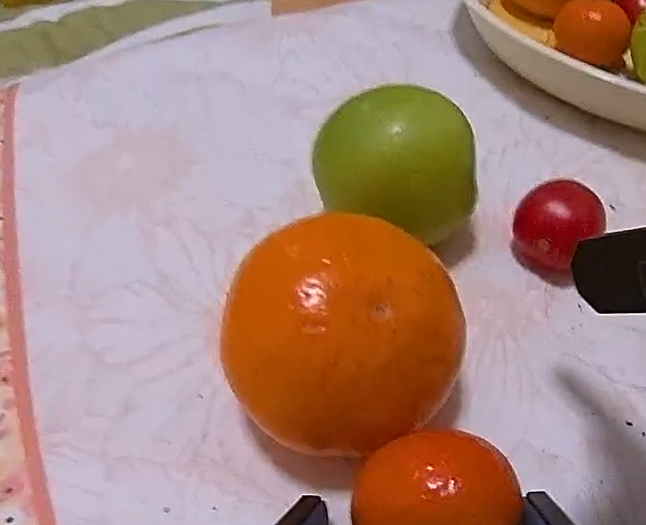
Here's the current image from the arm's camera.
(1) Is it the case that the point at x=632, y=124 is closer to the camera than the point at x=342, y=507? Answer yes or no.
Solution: no
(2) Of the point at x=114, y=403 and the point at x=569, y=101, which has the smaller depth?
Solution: the point at x=114, y=403
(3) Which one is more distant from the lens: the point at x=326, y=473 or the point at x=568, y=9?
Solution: the point at x=568, y=9
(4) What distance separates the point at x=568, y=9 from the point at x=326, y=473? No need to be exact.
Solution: 24 centimetres
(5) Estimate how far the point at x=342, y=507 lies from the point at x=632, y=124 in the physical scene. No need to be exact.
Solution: 19 centimetres
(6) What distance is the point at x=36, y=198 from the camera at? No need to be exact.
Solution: 25 centimetres
